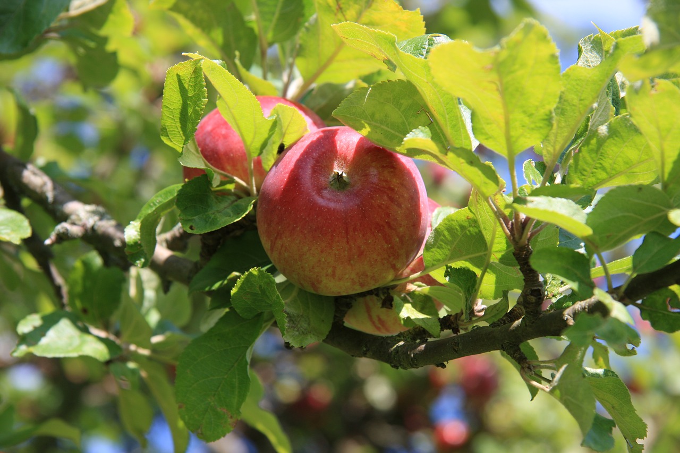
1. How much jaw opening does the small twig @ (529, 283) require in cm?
0.7 cm
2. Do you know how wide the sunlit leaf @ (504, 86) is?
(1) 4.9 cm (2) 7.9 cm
1
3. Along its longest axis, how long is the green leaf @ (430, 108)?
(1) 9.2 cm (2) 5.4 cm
1
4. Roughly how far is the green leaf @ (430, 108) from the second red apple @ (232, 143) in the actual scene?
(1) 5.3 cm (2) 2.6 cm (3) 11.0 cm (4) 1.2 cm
3
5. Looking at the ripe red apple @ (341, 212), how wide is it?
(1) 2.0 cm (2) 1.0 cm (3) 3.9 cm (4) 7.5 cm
4
